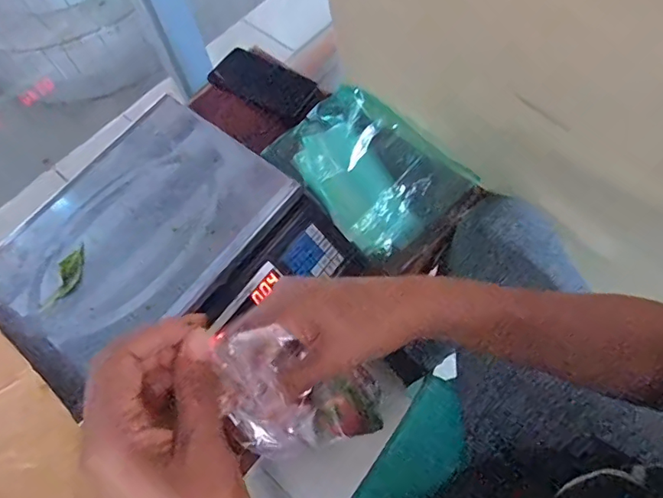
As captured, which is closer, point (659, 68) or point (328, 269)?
point (659, 68)

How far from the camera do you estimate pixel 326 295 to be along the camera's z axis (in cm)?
31.2

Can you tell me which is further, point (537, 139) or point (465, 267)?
point (465, 267)

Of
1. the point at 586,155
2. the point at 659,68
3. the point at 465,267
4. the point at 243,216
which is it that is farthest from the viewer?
the point at 465,267

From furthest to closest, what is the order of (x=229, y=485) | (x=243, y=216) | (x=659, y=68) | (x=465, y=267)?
(x=465, y=267)
(x=243, y=216)
(x=659, y=68)
(x=229, y=485)

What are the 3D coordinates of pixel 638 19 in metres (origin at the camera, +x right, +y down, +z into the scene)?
(0.221, -0.166, 0.358)

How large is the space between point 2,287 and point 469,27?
1.810 ft

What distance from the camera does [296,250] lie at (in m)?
0.578

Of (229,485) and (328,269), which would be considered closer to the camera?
(229,485)

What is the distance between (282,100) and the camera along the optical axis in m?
0.785

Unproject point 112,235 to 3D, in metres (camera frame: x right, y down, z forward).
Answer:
(-0.243, -0.016, 0.552)

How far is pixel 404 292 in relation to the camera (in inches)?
12.83

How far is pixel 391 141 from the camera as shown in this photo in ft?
2.085

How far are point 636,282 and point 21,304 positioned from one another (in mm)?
685

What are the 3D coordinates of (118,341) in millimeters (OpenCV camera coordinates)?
(-105, 45, 245)

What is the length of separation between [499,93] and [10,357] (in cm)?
52.3

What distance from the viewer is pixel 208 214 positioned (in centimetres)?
55.5

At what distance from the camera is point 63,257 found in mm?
546

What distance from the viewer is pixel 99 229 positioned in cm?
55.4

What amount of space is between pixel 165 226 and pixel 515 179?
1.354ft

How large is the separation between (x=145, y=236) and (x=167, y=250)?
0.104 feet

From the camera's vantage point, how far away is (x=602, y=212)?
1.771 feet

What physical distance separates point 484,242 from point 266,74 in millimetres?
434
